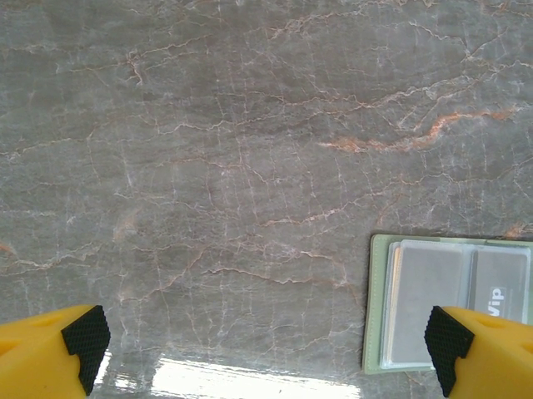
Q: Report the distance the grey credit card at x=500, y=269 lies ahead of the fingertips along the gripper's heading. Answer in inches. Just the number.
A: 5.7
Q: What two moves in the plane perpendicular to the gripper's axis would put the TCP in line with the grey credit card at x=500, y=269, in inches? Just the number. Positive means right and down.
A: [+7.4, +3.6]
